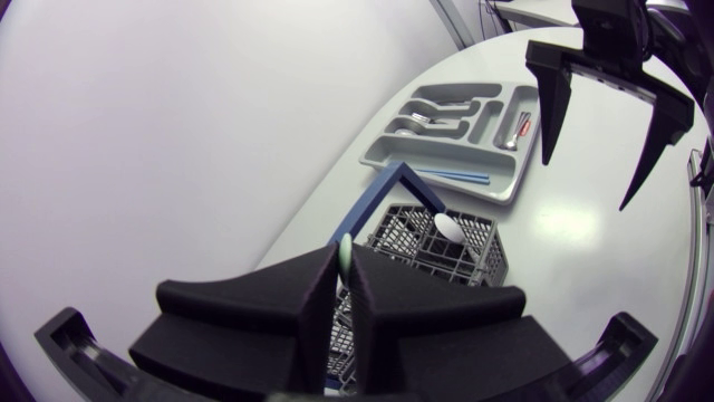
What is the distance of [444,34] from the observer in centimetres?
100.7

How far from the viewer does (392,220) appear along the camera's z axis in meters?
0.33

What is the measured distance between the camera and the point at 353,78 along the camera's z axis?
79.2 cm

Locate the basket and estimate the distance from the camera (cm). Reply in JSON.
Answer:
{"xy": [438, 248], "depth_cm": 23.6}

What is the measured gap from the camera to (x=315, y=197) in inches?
28.83

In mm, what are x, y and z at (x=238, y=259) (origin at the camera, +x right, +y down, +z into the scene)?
(-318, 227, 671)

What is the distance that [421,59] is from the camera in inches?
37.26

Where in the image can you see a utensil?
(347, 259)

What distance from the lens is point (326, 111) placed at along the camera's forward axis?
0.76 m

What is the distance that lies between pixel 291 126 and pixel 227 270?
0.47 m

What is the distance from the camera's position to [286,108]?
0.69 meters

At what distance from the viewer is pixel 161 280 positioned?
1.781ft

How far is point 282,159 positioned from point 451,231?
576mm

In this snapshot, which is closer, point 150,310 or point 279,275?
point 279,275

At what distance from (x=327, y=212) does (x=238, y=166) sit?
27.3 centimetres

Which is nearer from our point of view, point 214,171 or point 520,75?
point 520,75

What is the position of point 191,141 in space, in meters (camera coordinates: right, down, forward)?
(-0.402, -0.106, 0.562)

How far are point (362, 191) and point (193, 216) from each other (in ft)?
1.49

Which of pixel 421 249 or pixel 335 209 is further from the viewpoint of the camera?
pixel 335 209
